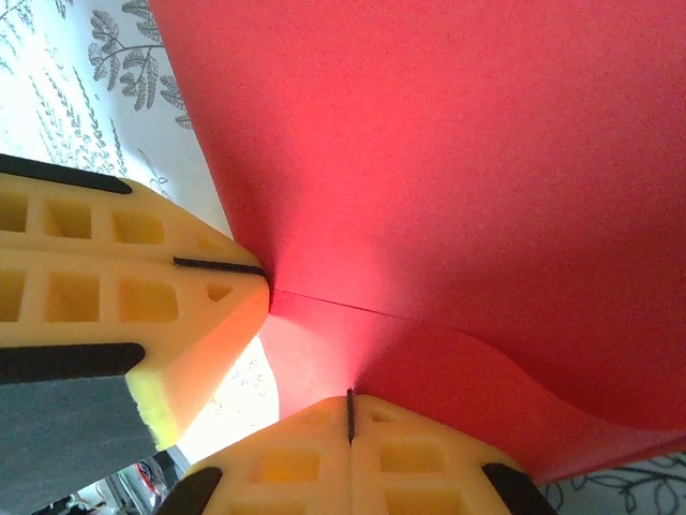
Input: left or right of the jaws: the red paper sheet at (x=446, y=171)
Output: Right
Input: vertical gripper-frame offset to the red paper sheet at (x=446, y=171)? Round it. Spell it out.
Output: Up: six centimetres
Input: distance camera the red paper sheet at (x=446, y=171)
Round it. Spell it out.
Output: Six centimetres
